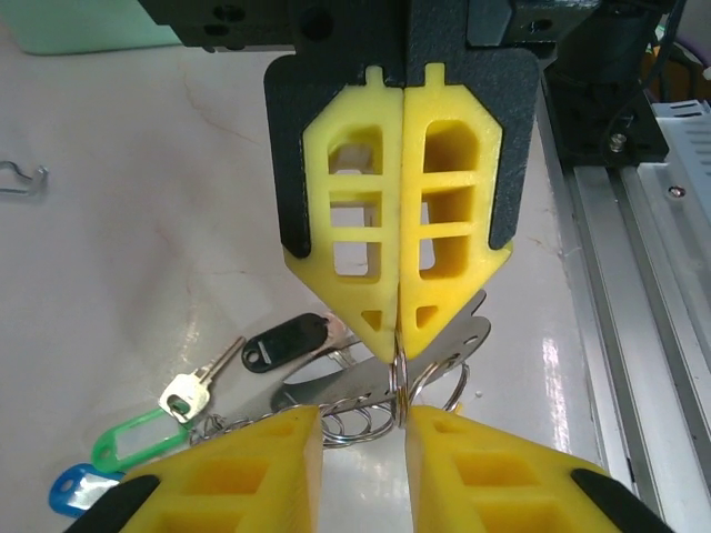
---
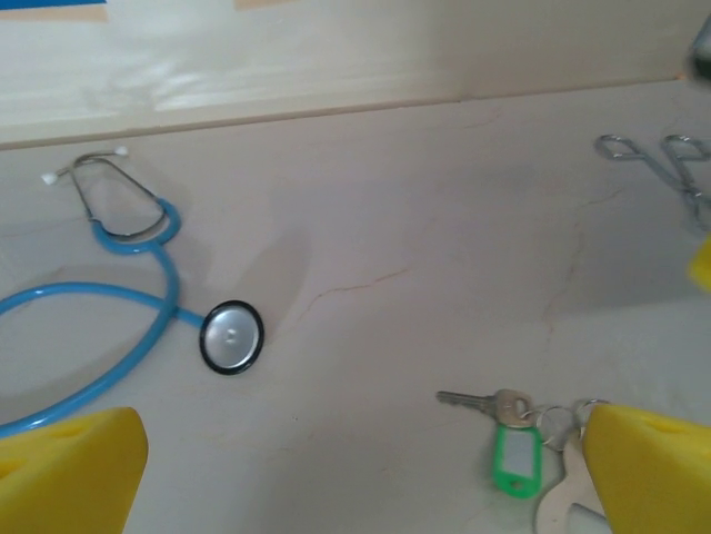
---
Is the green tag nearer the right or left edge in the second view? right
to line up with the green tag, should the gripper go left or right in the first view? left
